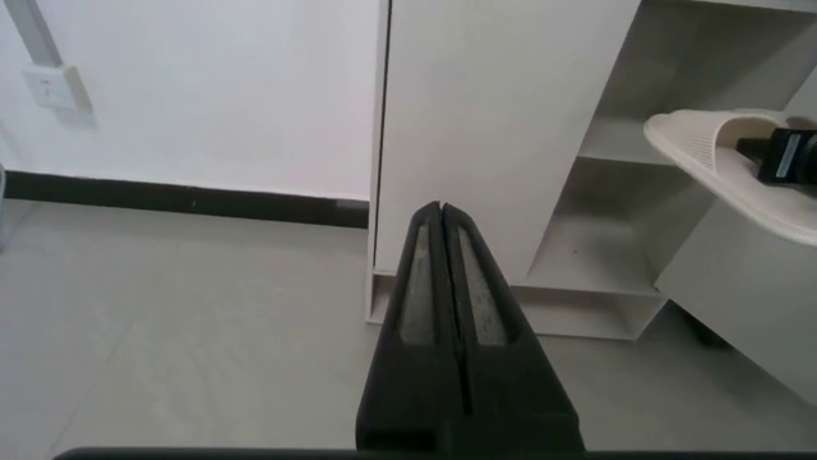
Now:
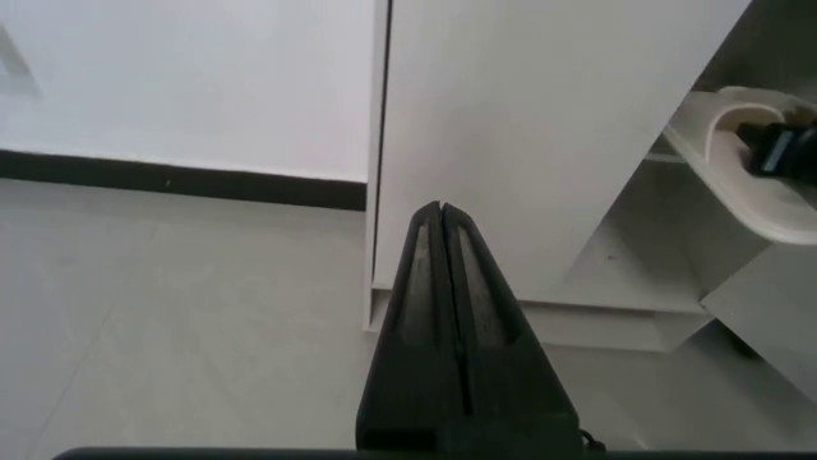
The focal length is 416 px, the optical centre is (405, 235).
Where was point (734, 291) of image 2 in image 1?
[675, 274]
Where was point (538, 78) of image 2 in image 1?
[494, 92]
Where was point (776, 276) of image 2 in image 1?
[703, 255]
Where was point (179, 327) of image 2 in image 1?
[203, 321]
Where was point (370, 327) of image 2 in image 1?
[372, 318]
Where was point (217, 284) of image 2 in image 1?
[236, 286]
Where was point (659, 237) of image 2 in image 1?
[615, 237]
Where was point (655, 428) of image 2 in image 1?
[625, 404]
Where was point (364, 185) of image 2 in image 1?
[366, 200]
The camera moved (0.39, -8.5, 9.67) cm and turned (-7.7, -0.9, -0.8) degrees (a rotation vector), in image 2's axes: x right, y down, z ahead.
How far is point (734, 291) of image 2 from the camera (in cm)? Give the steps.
Same point in image 1: (675, 274)
Lens distortion: small
With the camera's turn undone = (675, 274) rotated by (7.7, 0.9, 0.8) degrees = (683, 222)
Shift in y = 222 - 291 = -69 px
Pixels from centre = 222 - 235 = -13 px
Depth = (focal length * move down - pixels from centre * move ahead) / shift = (416 * (-8.5) - (-13) * 9.67) / (-69) = (-3536 - (-125.71)) / (-69) = -3410.29 / (-69) = 49.4 cm
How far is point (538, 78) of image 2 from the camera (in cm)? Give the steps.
Same point in image 1: (494, 92)
Lens distortion: small
With the camera's turn undone = (494, 92) rotated by (7.7, 0.9, 0.8) degrees = (509, 27)
Shift in y = 27 - 78 = -51 px
Pixels from centre = 27 - 235 = -208 px
Depth = (focal length * move down - pixels from centre * move ahead) / shift = (416 * (-8.5) - (-208) * 9.67) / (-51) = (-3536 - (-2011.36)) / (-51) = -1524.64 / (-51) = 29.9 cm
